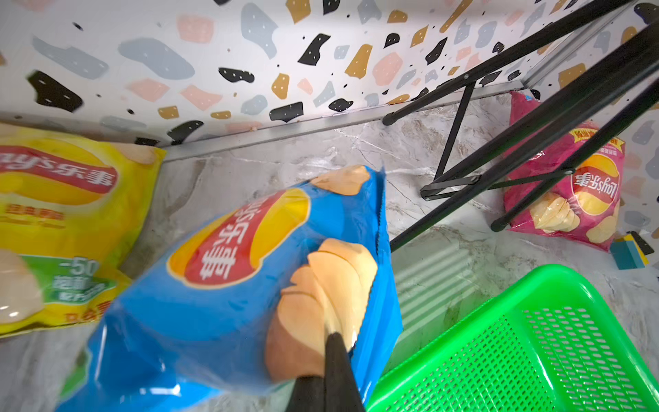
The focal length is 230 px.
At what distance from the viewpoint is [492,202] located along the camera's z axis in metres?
0.412

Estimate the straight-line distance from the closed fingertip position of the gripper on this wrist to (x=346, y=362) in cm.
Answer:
2.4

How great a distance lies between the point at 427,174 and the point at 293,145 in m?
0.228

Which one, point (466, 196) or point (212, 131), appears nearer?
point (466, 196)

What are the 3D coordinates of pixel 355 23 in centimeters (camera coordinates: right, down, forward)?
(3.5, -21.0, 27.5)

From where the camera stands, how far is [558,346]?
0.310 m

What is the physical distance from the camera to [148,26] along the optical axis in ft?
0.634

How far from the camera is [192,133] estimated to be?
12.18 inches

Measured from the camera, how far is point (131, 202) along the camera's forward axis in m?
0.231

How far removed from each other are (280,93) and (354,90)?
5.05 inches

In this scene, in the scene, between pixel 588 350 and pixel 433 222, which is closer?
pixel 433 222

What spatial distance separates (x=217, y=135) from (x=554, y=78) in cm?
78.1

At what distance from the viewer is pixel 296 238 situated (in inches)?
4.43

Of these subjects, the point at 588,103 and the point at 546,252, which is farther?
the point at 546,252

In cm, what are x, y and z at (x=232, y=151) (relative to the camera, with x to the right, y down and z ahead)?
(-12.6, -7.5, 31.2)

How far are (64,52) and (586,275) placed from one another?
757 mm

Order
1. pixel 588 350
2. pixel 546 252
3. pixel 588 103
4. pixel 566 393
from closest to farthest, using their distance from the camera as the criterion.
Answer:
pixel 588 103, pixel 588 350, pixel 566 393, pixel 546 252

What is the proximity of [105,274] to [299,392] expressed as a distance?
21.7 cm

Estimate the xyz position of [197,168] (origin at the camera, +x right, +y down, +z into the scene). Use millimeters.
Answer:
(-164, -51, 293)

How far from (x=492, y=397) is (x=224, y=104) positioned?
1.620 ft

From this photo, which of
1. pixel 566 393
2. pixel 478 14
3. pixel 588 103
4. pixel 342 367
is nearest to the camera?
pixel 342 367

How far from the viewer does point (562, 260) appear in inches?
16.31

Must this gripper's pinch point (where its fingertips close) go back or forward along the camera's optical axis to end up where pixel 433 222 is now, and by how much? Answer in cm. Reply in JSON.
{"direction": "forward", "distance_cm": 14.8}

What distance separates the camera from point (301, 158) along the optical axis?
0.337m

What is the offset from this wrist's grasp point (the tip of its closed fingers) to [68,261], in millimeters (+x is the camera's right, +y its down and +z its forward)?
(-189, -16, 73)

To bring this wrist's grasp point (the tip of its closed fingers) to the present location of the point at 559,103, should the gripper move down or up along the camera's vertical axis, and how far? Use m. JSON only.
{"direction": "up", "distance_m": 0.134}

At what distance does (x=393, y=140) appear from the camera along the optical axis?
395 millimetres
